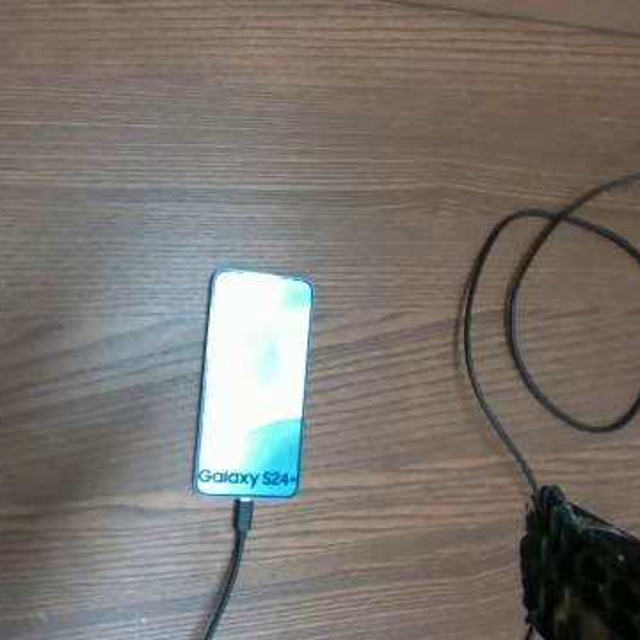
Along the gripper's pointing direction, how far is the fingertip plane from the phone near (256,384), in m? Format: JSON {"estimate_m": 0.279}
